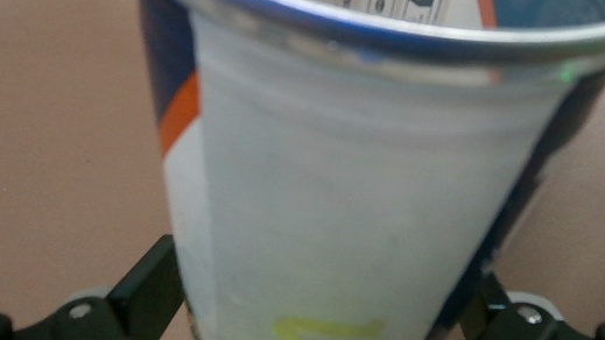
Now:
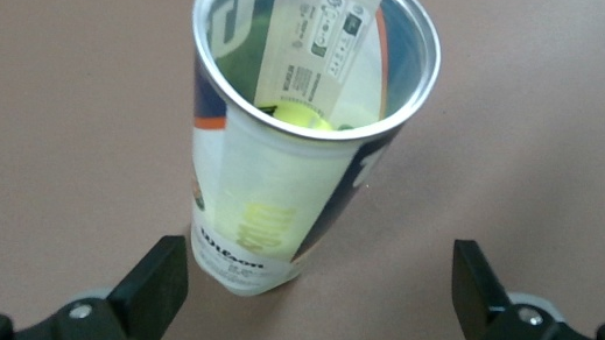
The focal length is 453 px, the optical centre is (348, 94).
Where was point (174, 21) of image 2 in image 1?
hidden
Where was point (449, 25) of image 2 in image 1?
hidden
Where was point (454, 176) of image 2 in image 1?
[574, 274]
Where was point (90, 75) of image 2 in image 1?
[89, 161]
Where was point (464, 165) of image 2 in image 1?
[584, 258]
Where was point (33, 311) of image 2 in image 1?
out of view
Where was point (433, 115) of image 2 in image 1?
hidden
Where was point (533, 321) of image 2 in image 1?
on the gripper
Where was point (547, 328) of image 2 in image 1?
on the gripper
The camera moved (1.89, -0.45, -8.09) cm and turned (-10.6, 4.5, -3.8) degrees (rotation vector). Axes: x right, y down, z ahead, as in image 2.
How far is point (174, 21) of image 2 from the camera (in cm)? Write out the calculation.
In image 1: hidden, so can't triangulate
Depth by eye ~ 37.9 cm
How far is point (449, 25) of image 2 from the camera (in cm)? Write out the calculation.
In image 1: hidden, so can't triangulate
Depth by eye ~ 47.2 cm
